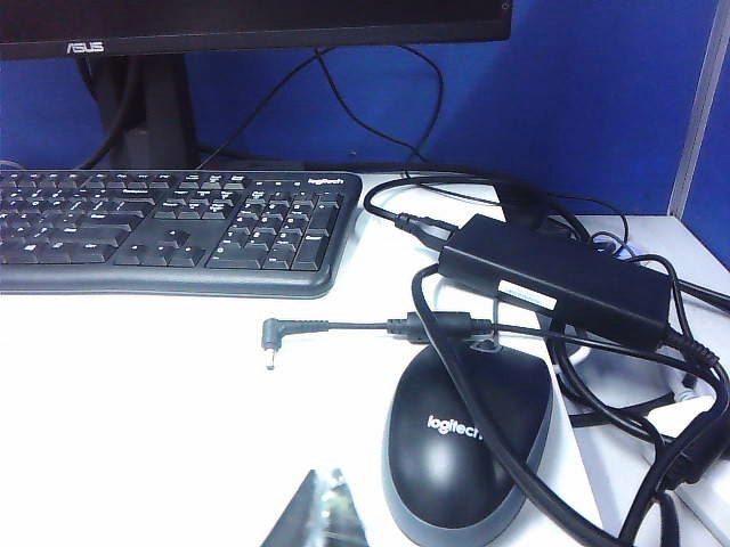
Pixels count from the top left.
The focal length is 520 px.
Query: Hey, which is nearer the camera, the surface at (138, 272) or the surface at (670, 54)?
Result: surface at (138, 272)
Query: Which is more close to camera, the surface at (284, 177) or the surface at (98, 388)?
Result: surface at (98, 388)
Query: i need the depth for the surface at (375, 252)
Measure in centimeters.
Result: 38.3
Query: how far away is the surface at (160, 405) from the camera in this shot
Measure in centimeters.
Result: 25.5
